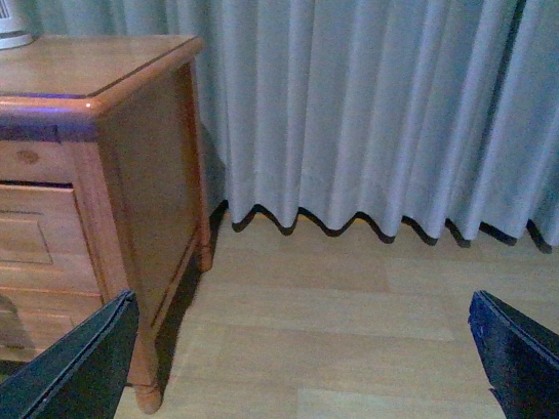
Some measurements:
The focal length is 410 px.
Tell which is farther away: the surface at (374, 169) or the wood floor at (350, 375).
The surface at (374, 169).
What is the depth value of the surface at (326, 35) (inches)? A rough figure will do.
33in.
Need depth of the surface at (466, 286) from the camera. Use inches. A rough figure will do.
37in.
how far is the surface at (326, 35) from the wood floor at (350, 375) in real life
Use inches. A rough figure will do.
26in.
